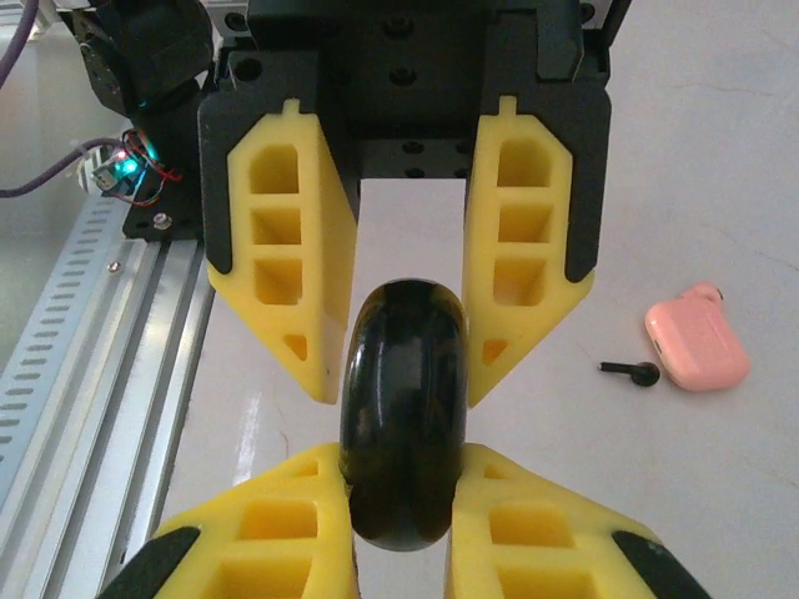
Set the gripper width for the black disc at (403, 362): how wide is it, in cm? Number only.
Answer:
1.9
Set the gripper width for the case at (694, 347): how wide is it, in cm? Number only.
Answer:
4.5
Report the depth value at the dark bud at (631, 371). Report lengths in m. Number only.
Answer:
0.288
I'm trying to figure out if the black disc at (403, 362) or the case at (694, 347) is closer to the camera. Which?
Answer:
black disc
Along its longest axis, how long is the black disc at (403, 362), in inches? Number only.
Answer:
1.8
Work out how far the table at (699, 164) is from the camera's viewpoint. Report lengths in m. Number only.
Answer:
0.398
